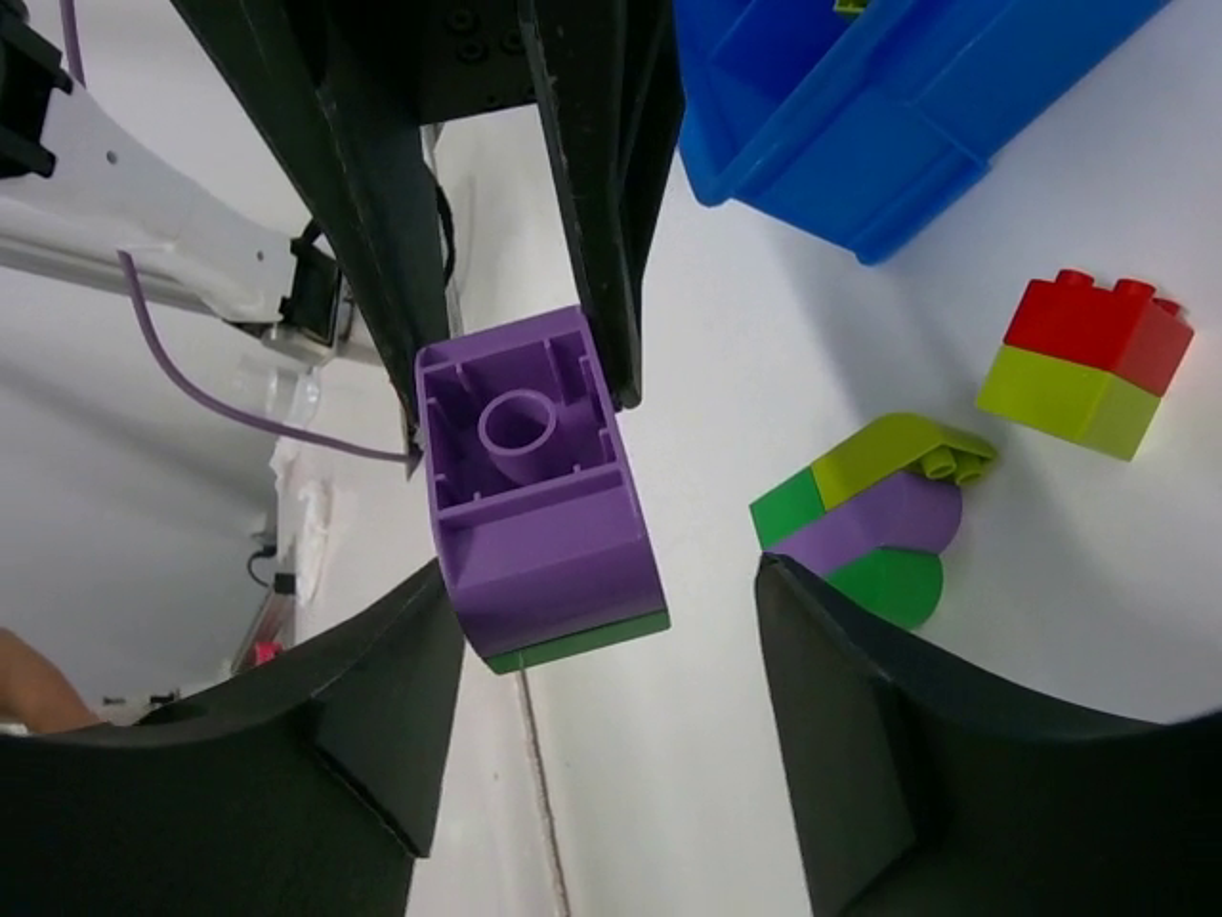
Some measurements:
Query: Turn the image a quarter turn anticlockwise: which of the yellow-green lego at (1083, 405) or the purple brick at (545, 553) is then nearer the right-hand edge?
Result: the purple brick
Query: If a horizontal line sweeps down the photo from its top edge, which would it touch first, the red lego at (1127, 333) or the purple brick at (545, 553)?
Result: the red lego
Query: If the yellow-green lego at (1083, 405) gets towed away from the middle of the image, which side goes last, left or right?
Result: left
Query: Which way could the green brick at (791, 505) slide in the image and risk hitting the red lego at (1127, 333), left or right?
Result: right
Query: Supposing the image were spun a quarter turn four times, would the green brick at (791, 505) lie to the right or left of the purple brick at (545, 553)?
Result: right
Query: Someone behind the camera has a finger on the purple brick at (545, 553). Should I tell them to slide it right or left to reach the red lego at (1127, 333)?
Result: right
